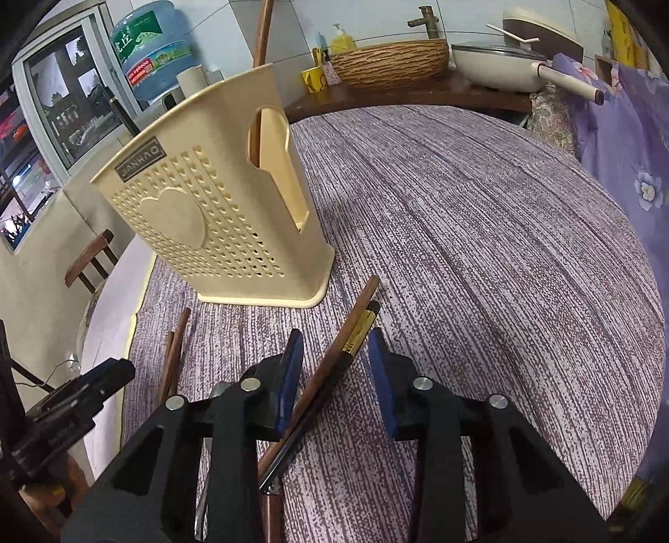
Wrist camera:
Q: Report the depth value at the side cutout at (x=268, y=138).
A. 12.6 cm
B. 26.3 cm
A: A.
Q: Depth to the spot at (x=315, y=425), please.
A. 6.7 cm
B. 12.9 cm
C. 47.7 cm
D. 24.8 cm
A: B.
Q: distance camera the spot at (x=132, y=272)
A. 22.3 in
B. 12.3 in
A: B.
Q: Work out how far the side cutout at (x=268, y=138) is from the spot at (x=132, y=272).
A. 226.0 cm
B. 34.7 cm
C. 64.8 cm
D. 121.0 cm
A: B.
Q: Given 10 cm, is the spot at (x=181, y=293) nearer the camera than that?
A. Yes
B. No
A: B.
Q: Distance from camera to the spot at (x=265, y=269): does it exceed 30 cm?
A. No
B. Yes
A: A.
